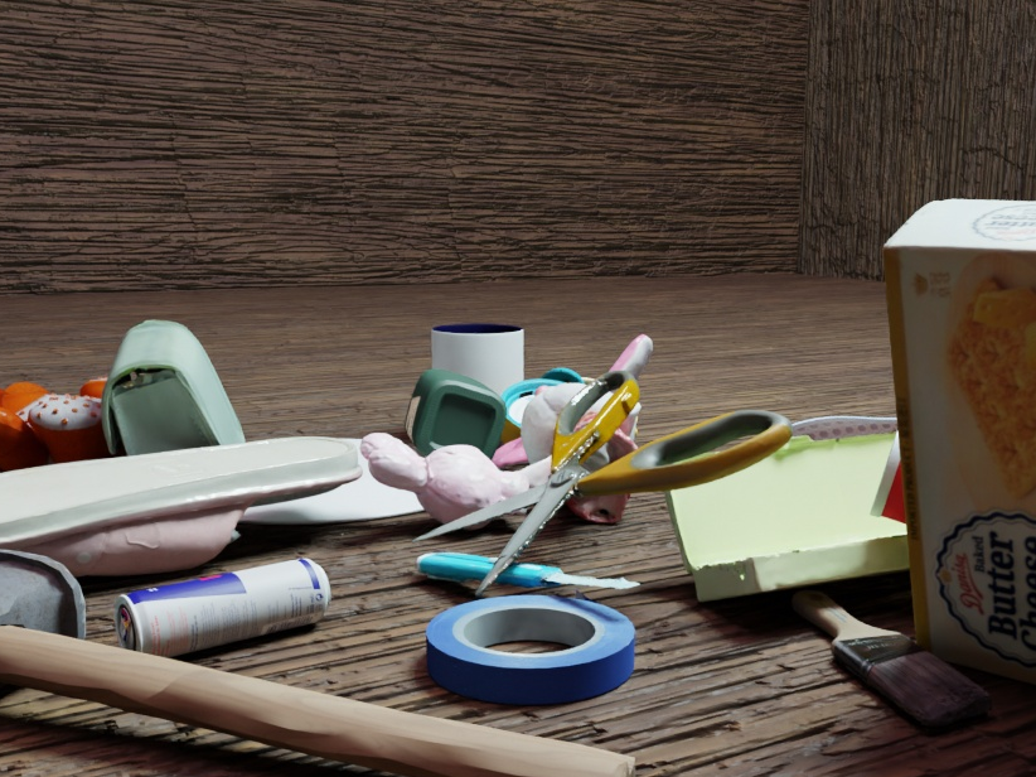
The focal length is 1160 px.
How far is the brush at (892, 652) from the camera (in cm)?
53.5
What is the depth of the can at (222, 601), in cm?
54.5
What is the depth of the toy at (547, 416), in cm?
81.1
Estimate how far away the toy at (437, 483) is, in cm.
73.6
